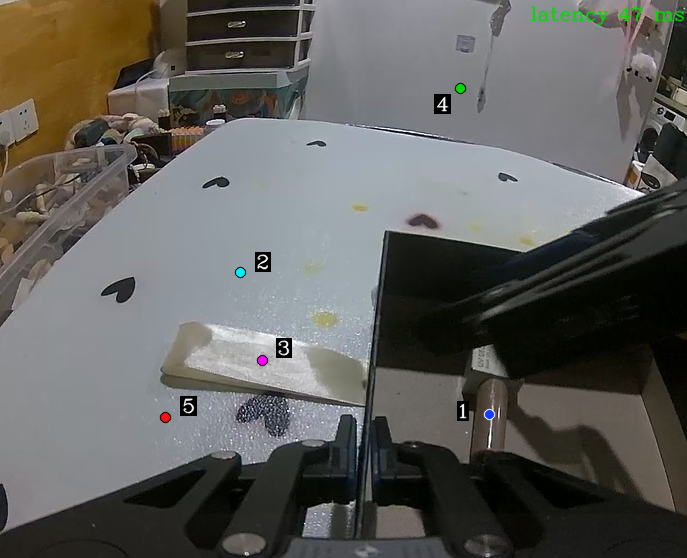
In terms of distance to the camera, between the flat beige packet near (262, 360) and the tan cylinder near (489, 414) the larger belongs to the flat beige packet.
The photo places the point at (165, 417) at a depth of 20 cm.
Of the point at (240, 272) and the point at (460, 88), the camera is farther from the point at (460, 88).
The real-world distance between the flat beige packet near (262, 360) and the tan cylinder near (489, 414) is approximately 13 cm.
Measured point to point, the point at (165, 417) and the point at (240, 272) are 13 cm apart.
